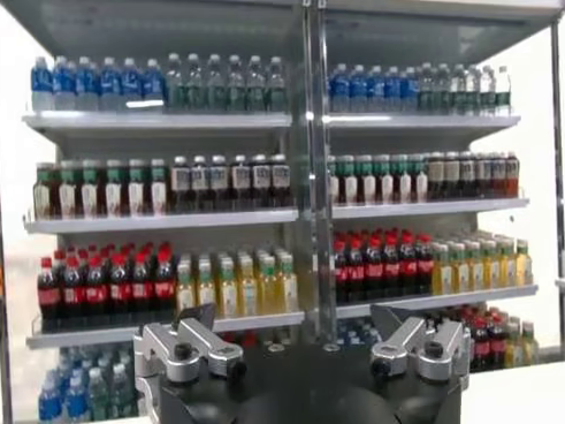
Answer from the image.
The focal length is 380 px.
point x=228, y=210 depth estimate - 1335 mm
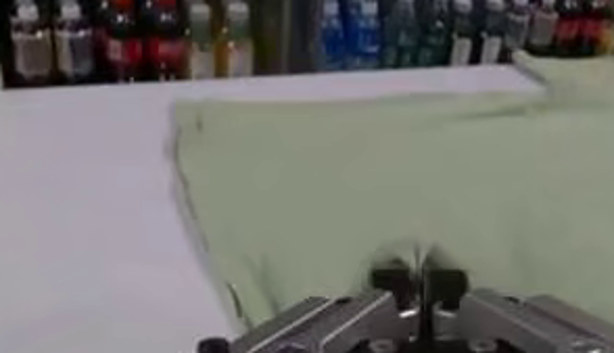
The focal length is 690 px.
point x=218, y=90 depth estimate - 570 mm
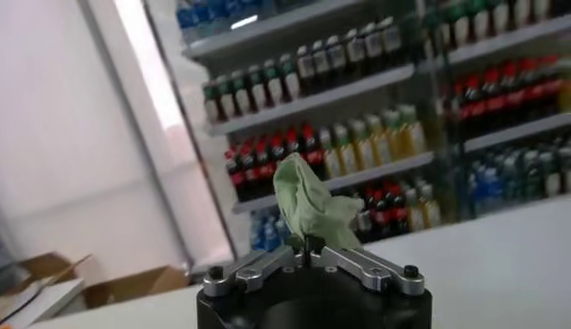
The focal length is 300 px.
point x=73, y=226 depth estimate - 2062 mm
